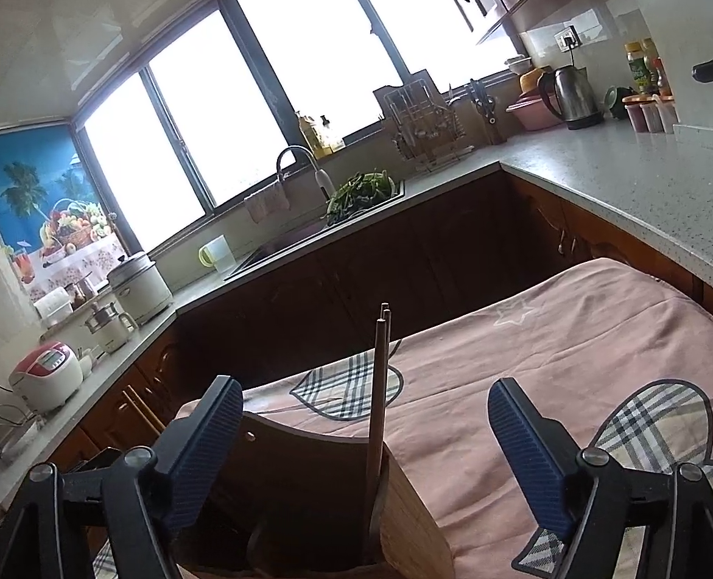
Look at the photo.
Of the brown chopsticks located at [379, 403] and the point at [324, 217], the more distant from the viewpoint is the point at [324, 217].
Weighing the point at [104, 165] against the point at [286, 5] for camera distance, the nearer is the point at [286, 5].
Of the point at [202, 442] and the point at [389, 273], the camera is closer to the point at [202, 442].
The point at [600, 106] has a depth from the camera of 1.03 m.
From the brown chopsticks located at [379, 403] to the point at [389, 273] it is 1.19 m.
The image puts the point at [458, 230] at a depth of 1.26 m.
